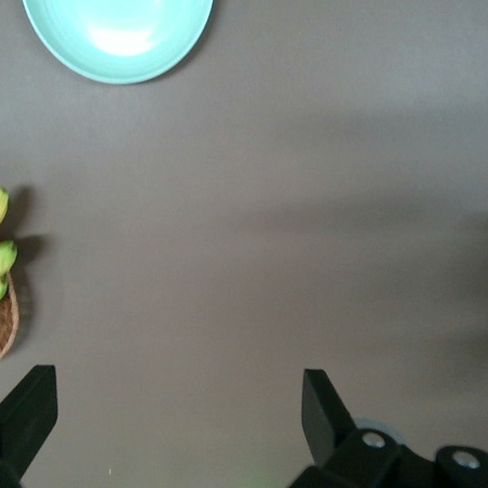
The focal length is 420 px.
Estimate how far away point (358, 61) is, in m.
0.453
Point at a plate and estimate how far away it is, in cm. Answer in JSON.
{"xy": [120, 26], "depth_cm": 44.7}
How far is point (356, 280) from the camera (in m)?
0.528
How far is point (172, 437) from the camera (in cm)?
61.2
